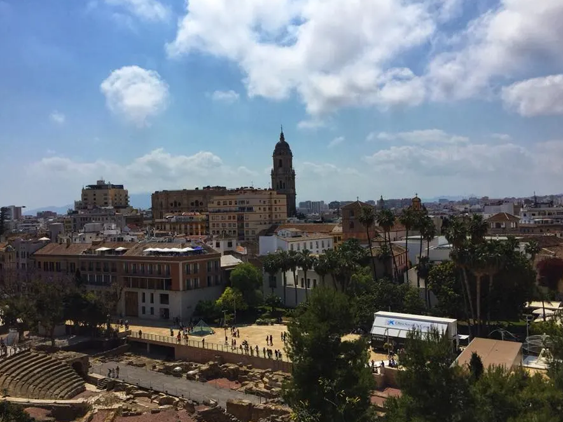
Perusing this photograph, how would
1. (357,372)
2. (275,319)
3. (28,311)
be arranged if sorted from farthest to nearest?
(275,319) → (28,311) → (357,372)

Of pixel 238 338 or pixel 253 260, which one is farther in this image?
pixel 253 260

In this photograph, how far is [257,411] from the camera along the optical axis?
123ft

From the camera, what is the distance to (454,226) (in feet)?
164

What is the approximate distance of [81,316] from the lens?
190 ft

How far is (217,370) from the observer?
48.4m

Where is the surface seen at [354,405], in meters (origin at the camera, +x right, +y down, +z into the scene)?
(3.59, 9.63, 26.96)

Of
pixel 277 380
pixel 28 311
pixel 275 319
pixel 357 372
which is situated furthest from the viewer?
pixel 275 319

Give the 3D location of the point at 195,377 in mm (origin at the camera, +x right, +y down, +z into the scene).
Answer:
(-7455, 14493, 47002)

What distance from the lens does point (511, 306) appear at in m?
51.6

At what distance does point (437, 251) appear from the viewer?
70063 millimetres

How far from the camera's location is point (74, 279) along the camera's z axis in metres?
71.8

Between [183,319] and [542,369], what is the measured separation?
1685 inches

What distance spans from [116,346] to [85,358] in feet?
30.3

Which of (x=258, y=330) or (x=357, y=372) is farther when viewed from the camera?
(x=258, y=330)

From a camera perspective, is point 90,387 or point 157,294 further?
point 157,294

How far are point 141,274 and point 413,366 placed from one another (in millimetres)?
51955

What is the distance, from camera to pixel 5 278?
75.1 m

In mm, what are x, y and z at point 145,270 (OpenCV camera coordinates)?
(-17300, 7604, 68936)

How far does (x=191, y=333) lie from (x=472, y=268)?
28.9 metres

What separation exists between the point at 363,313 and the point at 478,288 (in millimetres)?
11065

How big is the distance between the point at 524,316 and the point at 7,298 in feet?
187

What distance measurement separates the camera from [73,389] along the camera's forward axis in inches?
1653
